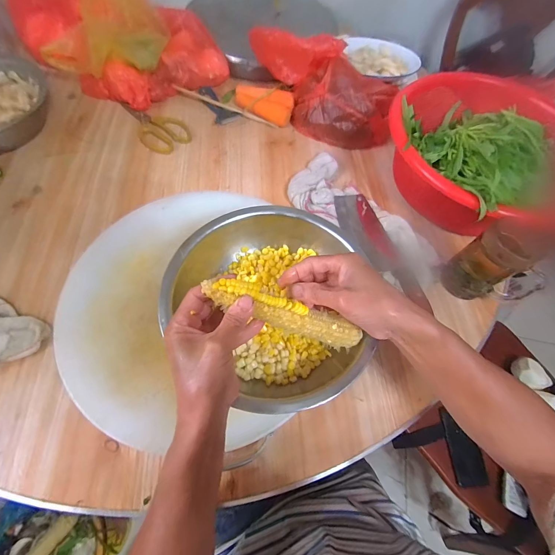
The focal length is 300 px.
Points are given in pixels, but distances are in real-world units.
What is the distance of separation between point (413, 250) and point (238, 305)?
36.3 cm

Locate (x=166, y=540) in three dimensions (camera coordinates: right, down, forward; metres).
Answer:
(-0.102, 0.241, 0.275)

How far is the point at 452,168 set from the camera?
18.80 inches

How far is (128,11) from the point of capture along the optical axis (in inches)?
27.41

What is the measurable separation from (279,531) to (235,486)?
113 millimetres

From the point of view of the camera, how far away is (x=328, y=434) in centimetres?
41.5

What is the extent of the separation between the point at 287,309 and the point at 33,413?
38.2 cm

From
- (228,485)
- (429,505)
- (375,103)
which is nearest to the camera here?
(228,485)

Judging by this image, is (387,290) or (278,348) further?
(278,348)

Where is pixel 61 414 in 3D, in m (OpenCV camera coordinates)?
(-0.294, 0.185, 0.403)

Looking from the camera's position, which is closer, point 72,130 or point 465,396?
point 465,396

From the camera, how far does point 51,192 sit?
57.3 cm

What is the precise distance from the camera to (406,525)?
0.481 meters

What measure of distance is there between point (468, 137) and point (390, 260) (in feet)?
0.763

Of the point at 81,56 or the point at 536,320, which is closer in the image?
the point at 81,56

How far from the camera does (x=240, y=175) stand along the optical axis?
618 mm

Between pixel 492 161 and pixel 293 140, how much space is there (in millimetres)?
394

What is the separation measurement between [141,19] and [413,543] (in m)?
1.118

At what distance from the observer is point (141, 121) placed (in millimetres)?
661

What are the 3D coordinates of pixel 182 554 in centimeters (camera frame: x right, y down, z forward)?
(-8.7, 25.3, 27.4)

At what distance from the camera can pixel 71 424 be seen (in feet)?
1.306

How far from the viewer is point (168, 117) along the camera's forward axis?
675mm

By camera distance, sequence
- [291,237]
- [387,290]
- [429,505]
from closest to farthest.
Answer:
[387,290] → [291,237] → [429,505]
